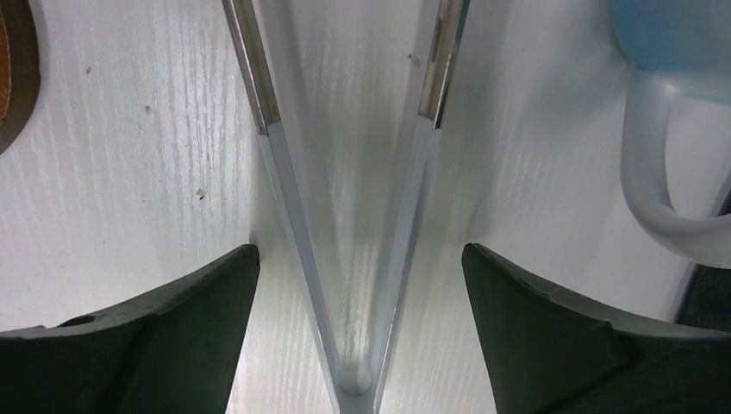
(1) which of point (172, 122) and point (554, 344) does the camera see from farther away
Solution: Point (172, 122)
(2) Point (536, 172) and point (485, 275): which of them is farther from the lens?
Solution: Point (536, 172)
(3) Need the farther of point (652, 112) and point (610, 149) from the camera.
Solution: Point (610, 149)
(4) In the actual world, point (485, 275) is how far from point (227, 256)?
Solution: 8.7cm
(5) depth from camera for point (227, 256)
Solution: 12.7cm
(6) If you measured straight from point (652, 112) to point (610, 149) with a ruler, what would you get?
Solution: 3.1cm
